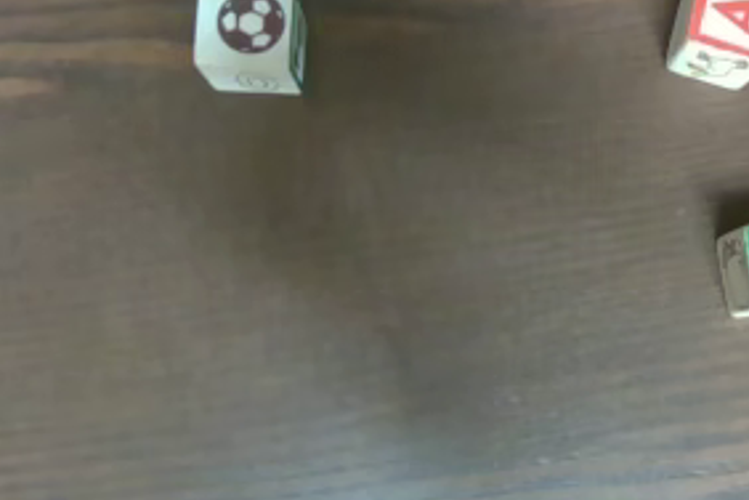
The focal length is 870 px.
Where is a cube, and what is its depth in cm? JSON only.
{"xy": [248, 35], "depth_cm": 27.4}
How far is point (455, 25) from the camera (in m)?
0.310
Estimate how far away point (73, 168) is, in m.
0.295
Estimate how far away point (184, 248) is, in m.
0.294
